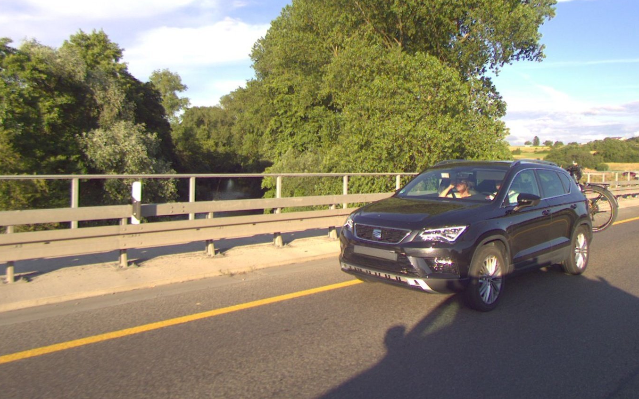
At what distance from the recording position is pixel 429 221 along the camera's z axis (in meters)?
5.02

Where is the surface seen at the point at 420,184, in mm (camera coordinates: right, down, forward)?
(1414, -207, 6587)

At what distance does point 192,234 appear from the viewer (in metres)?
6.76

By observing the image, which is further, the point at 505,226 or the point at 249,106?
the point at 249,106

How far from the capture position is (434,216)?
5054 mm

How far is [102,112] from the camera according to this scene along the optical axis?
1704 inches

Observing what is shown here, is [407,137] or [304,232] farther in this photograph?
[407,137]

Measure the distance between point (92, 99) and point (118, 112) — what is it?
2.91 metres

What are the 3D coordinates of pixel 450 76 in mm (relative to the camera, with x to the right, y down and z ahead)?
(7054, -6395, 24984)

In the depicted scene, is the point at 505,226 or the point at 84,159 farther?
the point at 84,159

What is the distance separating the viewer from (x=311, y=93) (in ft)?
173

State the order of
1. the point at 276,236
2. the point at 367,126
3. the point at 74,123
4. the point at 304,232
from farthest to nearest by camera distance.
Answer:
1. the point at 74,123
2. the point at 367,126
3. the point at 304,232
4. the point at 276,236

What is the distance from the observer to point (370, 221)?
546 centimetres

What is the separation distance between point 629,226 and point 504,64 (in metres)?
22.7

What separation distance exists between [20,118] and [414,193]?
4023 centimetres

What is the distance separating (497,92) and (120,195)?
3631 cm

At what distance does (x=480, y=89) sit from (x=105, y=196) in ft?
109

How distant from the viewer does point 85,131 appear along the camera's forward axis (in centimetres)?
4378

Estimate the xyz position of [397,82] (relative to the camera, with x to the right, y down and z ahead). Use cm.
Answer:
(506, -727, 2984)

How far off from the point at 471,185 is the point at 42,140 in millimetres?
41429

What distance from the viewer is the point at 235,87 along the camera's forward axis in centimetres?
7308

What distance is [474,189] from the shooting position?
699 cm

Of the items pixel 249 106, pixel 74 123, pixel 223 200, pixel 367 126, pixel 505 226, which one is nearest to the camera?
pixel 505 226
